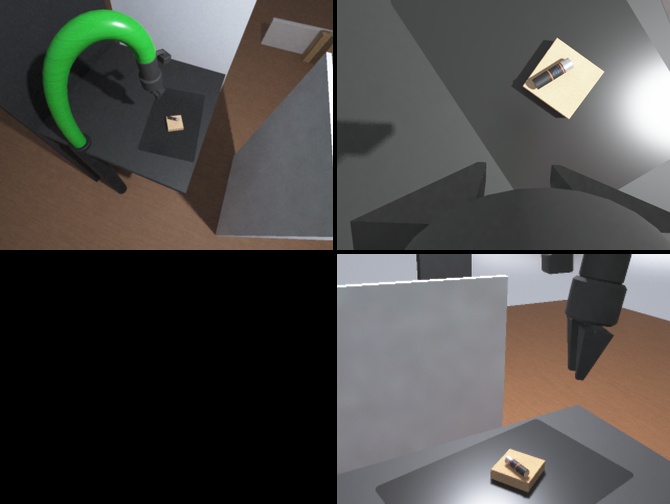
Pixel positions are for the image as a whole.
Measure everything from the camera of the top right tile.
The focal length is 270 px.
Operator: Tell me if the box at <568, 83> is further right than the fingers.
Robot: yes
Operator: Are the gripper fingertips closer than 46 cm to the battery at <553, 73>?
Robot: yes
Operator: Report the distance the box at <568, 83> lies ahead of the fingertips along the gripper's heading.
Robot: Approximately 19.8 cm.
